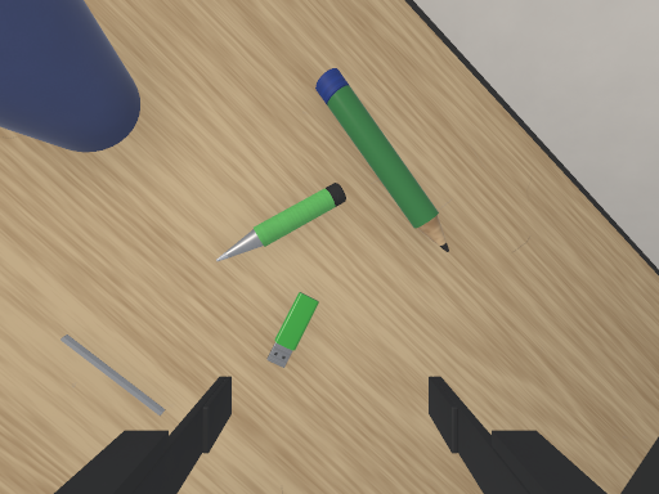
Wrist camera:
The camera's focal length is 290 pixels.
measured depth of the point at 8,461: 16.0 cm
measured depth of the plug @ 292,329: 17.8 cm
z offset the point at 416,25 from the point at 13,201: 4.2 cm
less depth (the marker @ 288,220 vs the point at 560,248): the marker @ 288,220
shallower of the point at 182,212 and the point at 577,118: the point at 182,212
